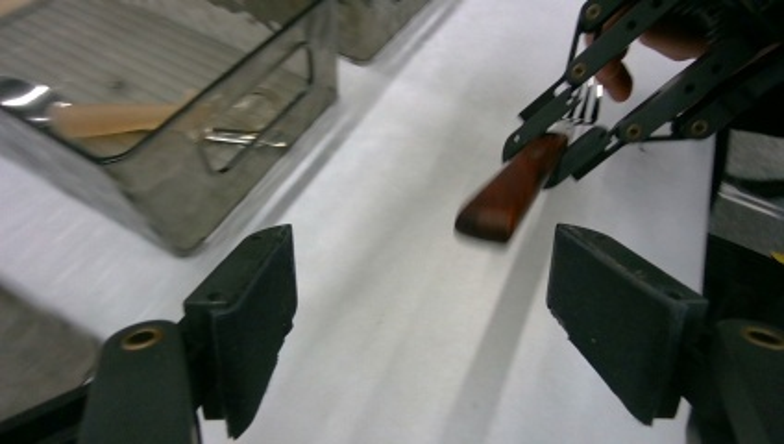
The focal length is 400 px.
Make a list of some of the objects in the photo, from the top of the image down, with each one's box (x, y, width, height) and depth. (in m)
- gray mesh basket: [0, 0, 337, 253]; 0.178 m
- metal spoon: [0, 76, 259, 68]; 0.228 m
- gray mesh basket: [0, 285, 100, 137]; 0.144 m

